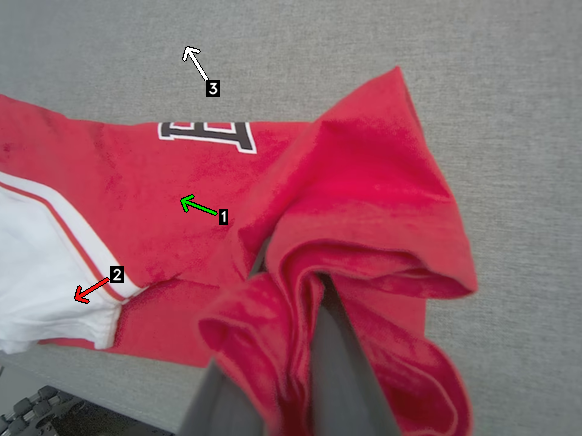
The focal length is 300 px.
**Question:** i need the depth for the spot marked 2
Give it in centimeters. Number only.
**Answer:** 16.4

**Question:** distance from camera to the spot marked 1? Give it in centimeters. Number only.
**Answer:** 17.3

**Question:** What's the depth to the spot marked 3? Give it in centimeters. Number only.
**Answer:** 20.2

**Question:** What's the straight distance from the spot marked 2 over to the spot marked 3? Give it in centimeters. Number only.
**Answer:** 17.7

